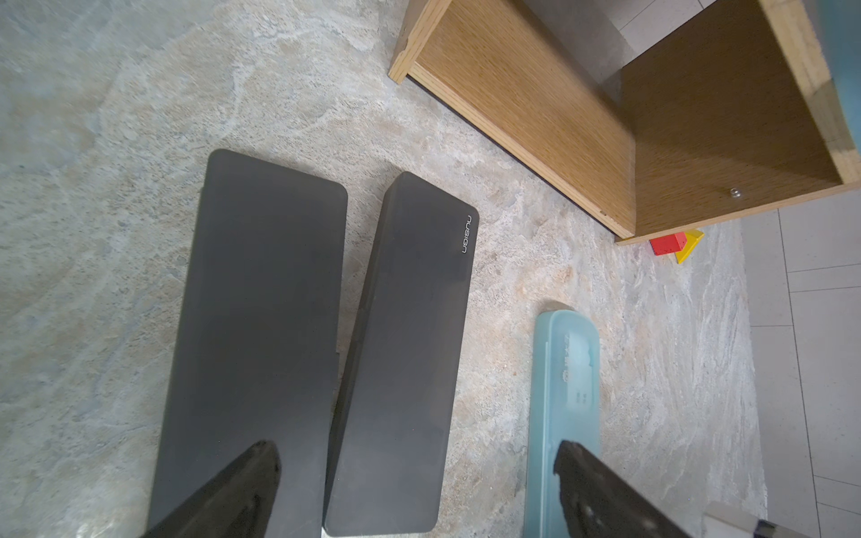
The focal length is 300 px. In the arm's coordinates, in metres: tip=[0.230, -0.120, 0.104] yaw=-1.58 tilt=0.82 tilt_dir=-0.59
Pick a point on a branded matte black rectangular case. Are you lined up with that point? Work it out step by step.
Branded matte black rectangular case: pixel (396, 396)
Going straight down, the gripper lands at: (345, 407)
Error right in the image ≈ 0.029 m
Error up in the image ≈ 0.003 m
Image right, in the arm's axes = (cos(yaw), sin(yaw)) = (cos(-1.58), sin(-1.58)) = (-0.009, -1.000)
Image up, in the arm's axes = (-sin(yaw), cos(yaw)) = (1.000, -0.009)
Move = error right * image right + error up * image up = 0.029 * (-0.009, -1.000) + 0.003 * (1.000, -0.009) = (0.003, -0.029) m
Goal = tip + move = (0.230, -0.120) + (0.003, -0.029) = (0.233, -0.149) m
Distance to move = sqrt(0.003^2 + (-0.029)^2) = 0.029 m
Lined up (within 0.02 m)? 0.029 >= 0.02, so no
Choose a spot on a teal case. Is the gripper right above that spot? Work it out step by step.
Teal case: pixel (563, 400)
Going straight down, the gripper lands at: (345, 407)
Error right in the image ≈ 0.185 m
Error up in the image ≈ -0.013 m, ignoring height (the point only appears above the landing spot because of the viewpoint)
Image right, in the arm's axes = (cos(yaw), sin(yaw)) = (cos(-1.58), sin(-1.58)) = (-0.009, -1.000)
Image up, in the arm's axes = (-sin(yaw), cos(yaw)) = (1.000, -0.009)
Move = error right * image right + error up * image up = 0.185 * (-0.009, -1.000) + (-0.013) * (1.000, -0.009) = (-0.015, -0.185) m
Goal = tip + move = (0.230, -0.120) + (-0.015, -0.185) = (0.215, -0.305) m
Distance to move = sqrt((-0.015)^2 + (-0.185)^2) = 0.186 m
Lined up (within 0.02 m)? 0.186 >= 0.02, so no
